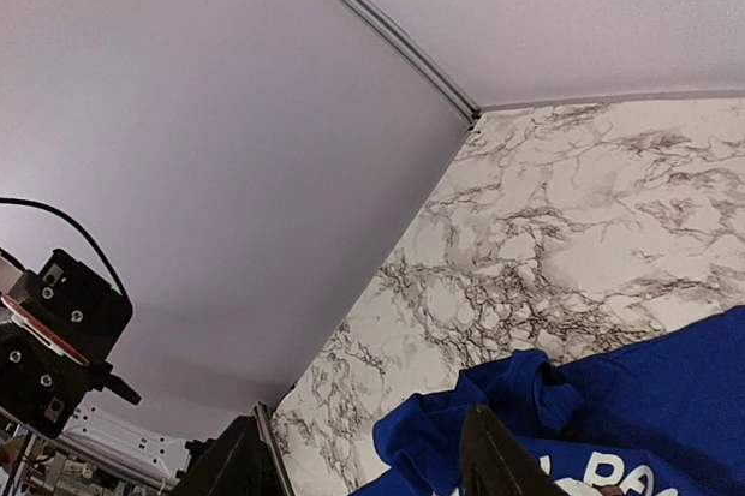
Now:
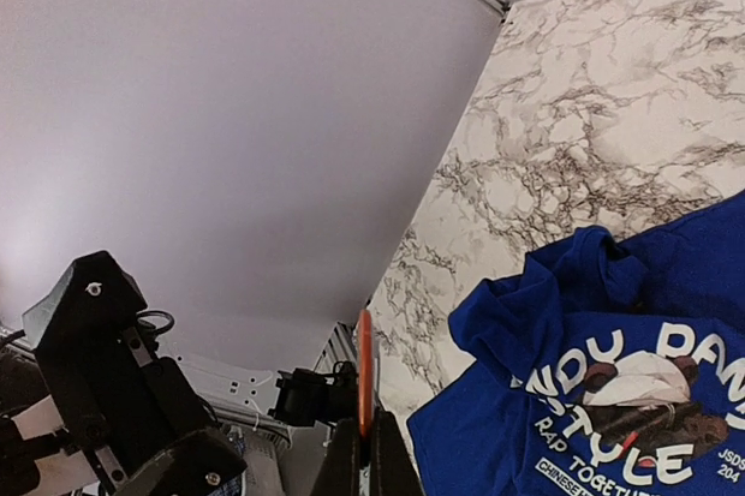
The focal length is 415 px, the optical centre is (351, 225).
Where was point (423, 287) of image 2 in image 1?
[350, 383]
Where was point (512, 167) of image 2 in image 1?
[457, 277]
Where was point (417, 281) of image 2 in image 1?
[345, 376]
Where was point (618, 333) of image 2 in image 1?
[545, 459]
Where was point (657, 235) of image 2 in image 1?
[596, 364]
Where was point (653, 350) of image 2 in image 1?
[580, 477]
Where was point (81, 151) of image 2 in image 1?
[33, 175]
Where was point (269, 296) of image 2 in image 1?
[193, 364]
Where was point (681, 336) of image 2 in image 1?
[611, 466]
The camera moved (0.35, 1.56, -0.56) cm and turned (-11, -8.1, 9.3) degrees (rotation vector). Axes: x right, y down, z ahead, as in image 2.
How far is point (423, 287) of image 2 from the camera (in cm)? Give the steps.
Same point in image 1: (350, 383)
Lens distortion: too large to triangulate
Depth by eye ≈ 61.3 cm
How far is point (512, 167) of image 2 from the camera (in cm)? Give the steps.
Same point in image 1: (457, 277)
Lens distortion: too large to triangulate
Depth by eye ≈ 52.1 cm
